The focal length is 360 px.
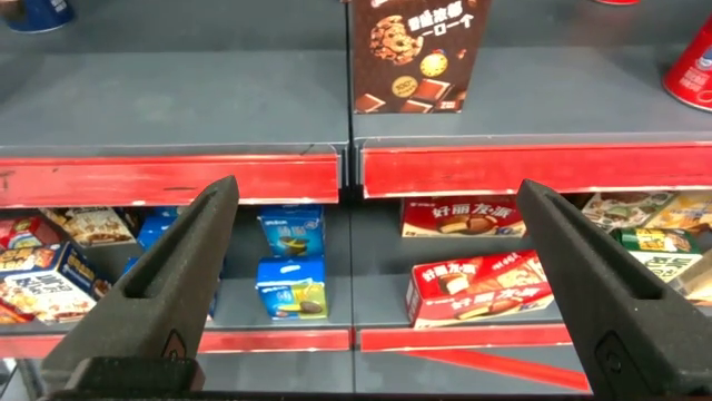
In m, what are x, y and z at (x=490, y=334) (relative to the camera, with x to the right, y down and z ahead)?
(0.237, 0.238, 0.636)

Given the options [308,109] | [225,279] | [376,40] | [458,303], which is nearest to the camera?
[376,40]

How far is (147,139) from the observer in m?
0.291

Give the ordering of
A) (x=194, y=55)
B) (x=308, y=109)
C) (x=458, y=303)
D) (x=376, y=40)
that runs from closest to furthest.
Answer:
(x=376, y=40) < (x=308, y=109) < (x=194, y=55) < (x=458, y=303)

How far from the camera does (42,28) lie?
40.3cm

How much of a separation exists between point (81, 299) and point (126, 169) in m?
0.441

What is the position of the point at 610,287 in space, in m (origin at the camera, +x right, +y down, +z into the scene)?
(0.058, 0.020, 0.081)

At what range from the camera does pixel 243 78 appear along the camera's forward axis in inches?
13.57

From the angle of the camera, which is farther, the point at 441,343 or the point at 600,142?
the point at 441,343

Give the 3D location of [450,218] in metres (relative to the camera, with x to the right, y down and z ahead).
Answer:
(0.183, 0.038, 0.702)

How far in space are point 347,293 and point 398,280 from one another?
0.100 metres

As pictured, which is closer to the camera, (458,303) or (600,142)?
(600,142)

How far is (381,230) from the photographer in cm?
75.9

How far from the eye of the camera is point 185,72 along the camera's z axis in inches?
13.83

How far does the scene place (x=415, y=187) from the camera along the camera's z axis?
292mm

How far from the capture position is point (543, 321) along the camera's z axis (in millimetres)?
630

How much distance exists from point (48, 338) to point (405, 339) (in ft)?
2.055

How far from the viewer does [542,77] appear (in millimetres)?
336

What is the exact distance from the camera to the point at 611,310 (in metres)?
0.080

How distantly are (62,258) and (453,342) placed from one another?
64.5 centimetres

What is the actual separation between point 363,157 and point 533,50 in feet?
0.749

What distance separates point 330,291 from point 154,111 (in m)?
0.460

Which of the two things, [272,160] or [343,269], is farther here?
[343,269]
